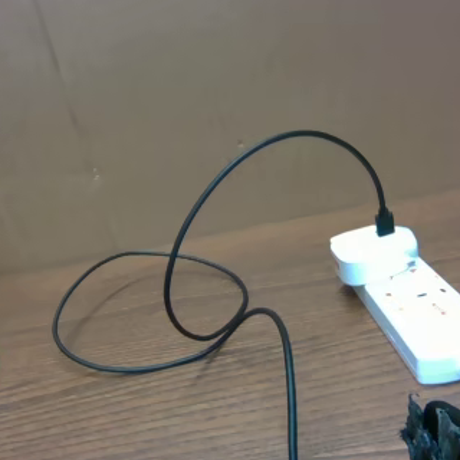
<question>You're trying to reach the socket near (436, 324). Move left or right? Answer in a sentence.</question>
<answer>With the gripper as reference, the socket near (436, 324) sits to the right.</answer>
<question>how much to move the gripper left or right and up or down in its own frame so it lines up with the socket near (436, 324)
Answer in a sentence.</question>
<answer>In the gripper's own frame, pointing the fingers straight at the socket near (436, 324) calls for a shift of 176 millimetres to the right and 116 millimetres down.</answer>
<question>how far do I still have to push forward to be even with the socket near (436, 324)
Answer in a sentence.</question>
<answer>Depth-wise, along the approach, the socket near (436, 324) lies in front of the fingers by 215 millimetres.</answer>
